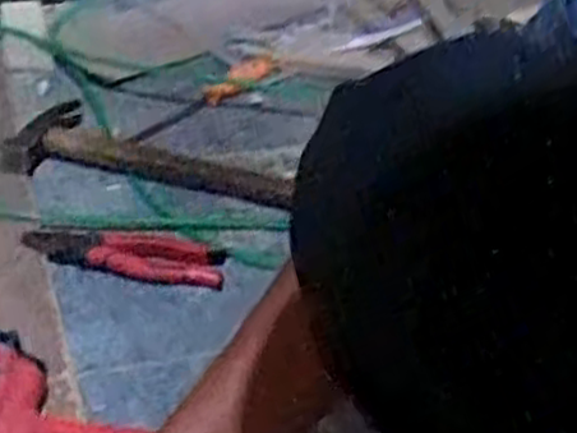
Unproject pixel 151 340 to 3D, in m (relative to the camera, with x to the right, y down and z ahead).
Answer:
(-0.118, 0.106, 0.764)

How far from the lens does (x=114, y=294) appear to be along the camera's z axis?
2.625ft

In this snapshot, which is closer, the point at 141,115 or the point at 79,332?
the point at 79,332

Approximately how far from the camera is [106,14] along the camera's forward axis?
1259 mm

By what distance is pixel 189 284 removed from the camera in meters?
0.824

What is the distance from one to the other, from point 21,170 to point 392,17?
61.5cm

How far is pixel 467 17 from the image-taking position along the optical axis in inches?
51.13

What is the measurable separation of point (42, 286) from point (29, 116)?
0.287m

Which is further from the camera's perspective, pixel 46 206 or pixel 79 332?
pixel 46 206

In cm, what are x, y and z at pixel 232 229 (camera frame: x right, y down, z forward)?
(-5.5, 1.3, 89.2)

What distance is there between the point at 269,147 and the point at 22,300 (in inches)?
14.32

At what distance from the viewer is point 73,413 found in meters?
0.689

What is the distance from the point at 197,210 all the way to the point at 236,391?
0.495 meters

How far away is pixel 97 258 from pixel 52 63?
15.49 inches

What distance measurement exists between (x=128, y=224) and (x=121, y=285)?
3.49 inches

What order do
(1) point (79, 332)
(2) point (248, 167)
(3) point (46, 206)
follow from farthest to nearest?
(2) point (248, 167), (3) point (46, 206), (1) point (79, 332)

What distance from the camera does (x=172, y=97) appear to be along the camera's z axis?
106.6 centimetres

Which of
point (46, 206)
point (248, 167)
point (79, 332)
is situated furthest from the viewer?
point (248, 167)

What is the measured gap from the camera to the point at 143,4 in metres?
1.304

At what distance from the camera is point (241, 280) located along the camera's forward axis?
830 mm

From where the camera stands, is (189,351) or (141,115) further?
(141,115)

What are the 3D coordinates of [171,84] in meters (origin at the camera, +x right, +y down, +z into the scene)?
(-0.140, -0.156, 1.083)

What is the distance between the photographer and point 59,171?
936 millimetres
